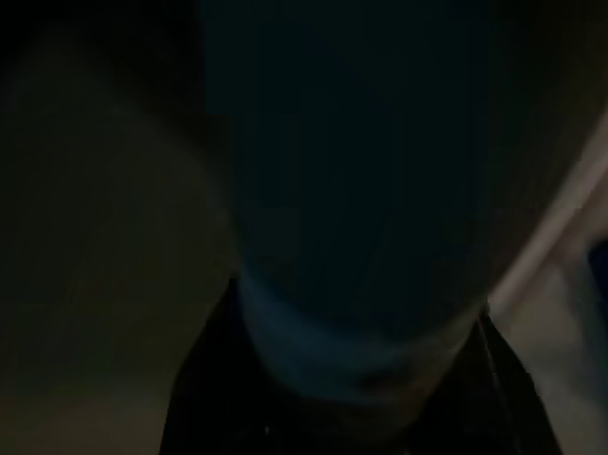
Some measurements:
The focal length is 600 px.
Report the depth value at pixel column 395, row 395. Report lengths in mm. 63 millimeters.
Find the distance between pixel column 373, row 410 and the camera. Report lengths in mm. 64 millimeters.
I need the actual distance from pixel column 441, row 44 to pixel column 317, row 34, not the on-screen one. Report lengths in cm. 0.8 centimeters.
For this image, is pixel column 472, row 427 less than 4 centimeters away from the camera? No.
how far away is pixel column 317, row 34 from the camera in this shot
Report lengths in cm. 3.9 centimeters.
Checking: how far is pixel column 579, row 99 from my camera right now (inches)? 1.8 inches.
